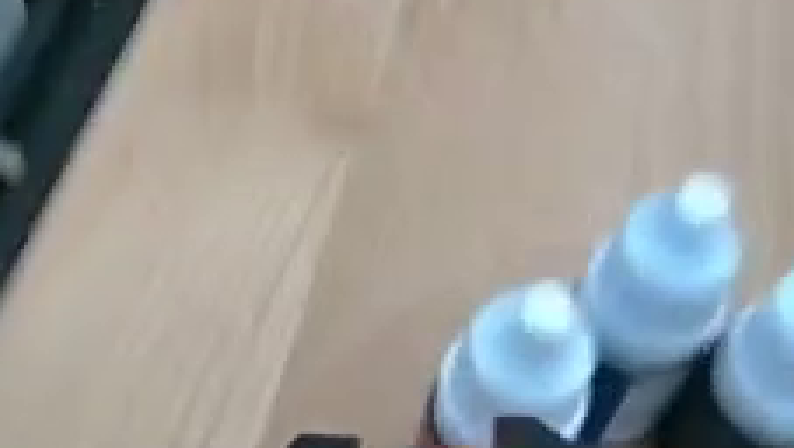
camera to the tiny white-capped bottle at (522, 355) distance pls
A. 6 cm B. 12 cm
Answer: B
